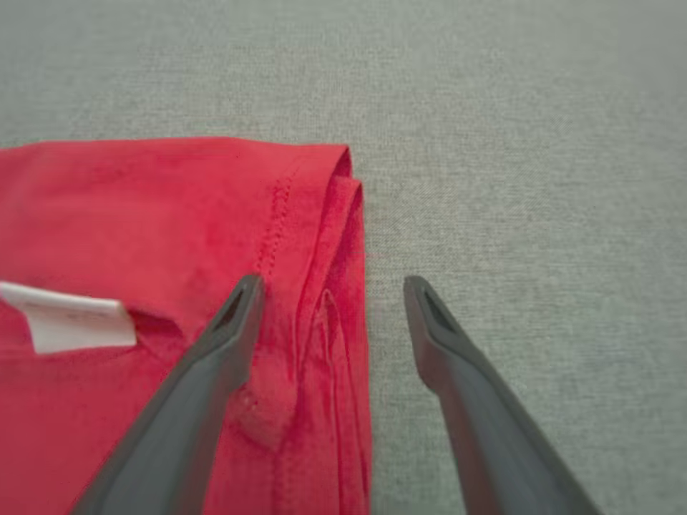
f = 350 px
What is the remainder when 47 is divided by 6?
The remainder is 5, because 6 times 7 is 42 and 47 minus 42 is 5.
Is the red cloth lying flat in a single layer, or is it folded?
It is folded.
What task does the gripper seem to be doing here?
It seems to be folding or handling a piece of red cloth.
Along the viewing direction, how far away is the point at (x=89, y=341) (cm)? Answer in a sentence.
The camera depth at the point at (x=89, y=341) is 10.3 cm.
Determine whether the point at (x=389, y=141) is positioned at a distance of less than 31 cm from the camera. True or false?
true
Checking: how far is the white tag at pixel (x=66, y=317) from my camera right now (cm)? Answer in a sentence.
In this image, the depth of the white tag at pixel (x=66, y=317) is roughly 9.9 cm.
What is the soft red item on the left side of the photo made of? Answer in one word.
Fabric
